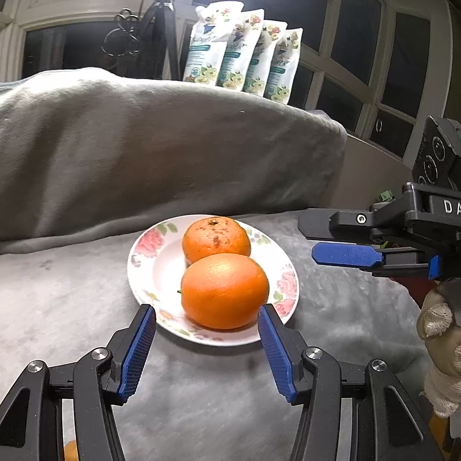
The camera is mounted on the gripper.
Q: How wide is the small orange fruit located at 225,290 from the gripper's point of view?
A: 0.073 m.
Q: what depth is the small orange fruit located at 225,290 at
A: 0.173 m.
